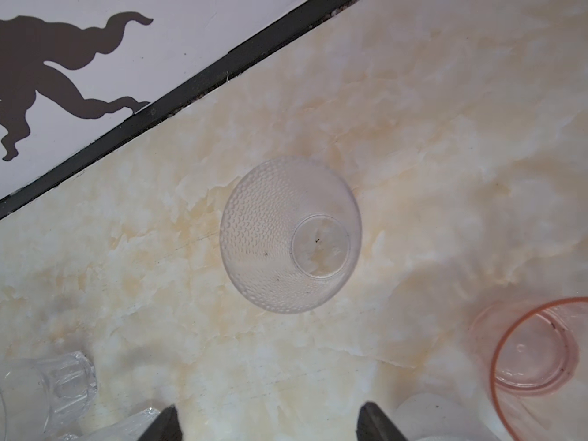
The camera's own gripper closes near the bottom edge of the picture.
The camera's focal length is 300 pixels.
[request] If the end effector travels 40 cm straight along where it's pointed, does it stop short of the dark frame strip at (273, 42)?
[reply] no
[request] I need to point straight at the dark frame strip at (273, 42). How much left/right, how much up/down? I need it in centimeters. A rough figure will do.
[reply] 1 to the right, then 13 up
